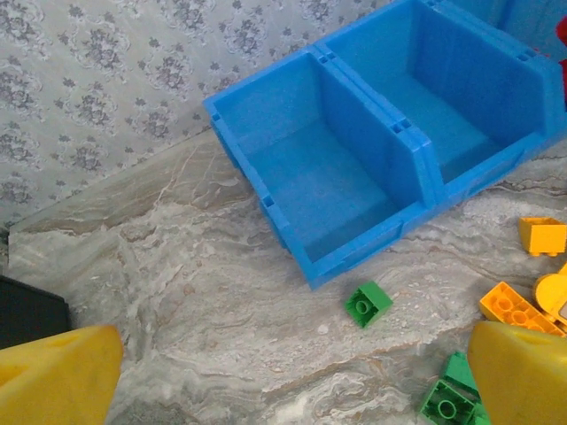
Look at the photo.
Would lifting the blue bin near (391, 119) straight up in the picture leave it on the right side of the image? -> yes
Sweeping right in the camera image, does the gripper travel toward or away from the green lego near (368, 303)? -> toward
